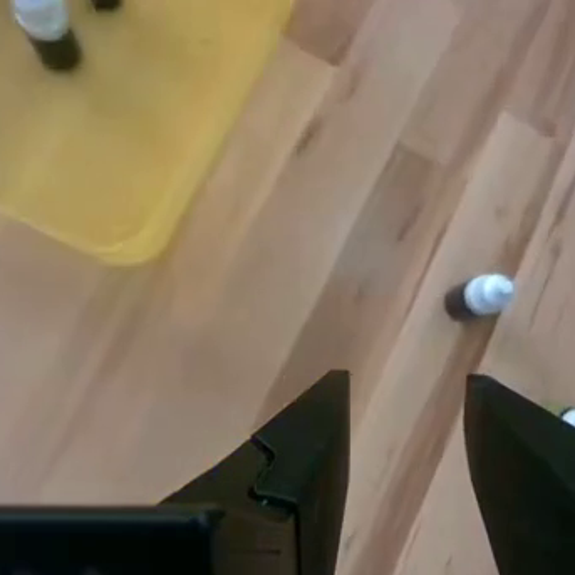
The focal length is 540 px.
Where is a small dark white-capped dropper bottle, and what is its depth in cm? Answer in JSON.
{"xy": [49, 41], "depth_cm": 22.1}
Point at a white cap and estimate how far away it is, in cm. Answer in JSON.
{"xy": [488, 290], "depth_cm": 23.5}
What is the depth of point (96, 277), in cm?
23.4
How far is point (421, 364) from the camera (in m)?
0.265
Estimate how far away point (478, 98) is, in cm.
29.6
